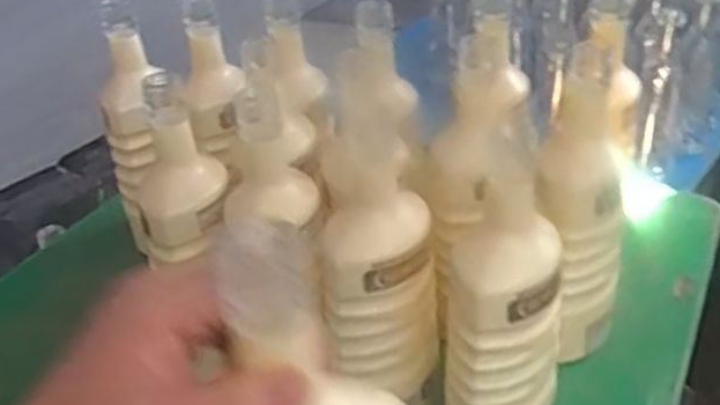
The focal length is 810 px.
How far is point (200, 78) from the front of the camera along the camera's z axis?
2.651ft

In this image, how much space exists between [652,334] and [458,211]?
0.721 feet

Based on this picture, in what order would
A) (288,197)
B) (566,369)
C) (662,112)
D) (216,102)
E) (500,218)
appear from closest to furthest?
(500,218), (288,197), (566,369), (216,102), (662,112)

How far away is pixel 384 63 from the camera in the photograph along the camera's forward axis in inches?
28.88

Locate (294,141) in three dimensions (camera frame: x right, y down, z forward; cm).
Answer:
(-5.6, -5.1, 69.1)

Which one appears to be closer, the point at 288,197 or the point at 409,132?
the point at 288,197

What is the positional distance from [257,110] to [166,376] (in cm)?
33.4

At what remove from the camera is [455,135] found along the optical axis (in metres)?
0.691

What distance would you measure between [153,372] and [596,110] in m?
0.445

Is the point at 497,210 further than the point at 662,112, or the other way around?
the point at 662,112

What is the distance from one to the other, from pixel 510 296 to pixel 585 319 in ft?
0.652

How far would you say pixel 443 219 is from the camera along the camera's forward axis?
2.203ft

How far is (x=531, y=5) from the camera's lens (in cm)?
131.9

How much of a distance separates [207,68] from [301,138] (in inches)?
6.40

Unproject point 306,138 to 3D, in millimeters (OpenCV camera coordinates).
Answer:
(-47, -56, 716)

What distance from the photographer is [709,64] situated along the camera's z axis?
115.7 cm

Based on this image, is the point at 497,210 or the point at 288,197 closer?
the point at 497,210

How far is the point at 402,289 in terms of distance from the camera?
57.2 centimetres

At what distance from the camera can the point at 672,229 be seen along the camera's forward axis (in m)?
0.847

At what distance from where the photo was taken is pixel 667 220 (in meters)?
0.865

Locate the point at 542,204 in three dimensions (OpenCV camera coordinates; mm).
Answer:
(142, 2, 634)

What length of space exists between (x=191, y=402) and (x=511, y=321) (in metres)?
0.285

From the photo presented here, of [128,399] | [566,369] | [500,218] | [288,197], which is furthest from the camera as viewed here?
[566,369]
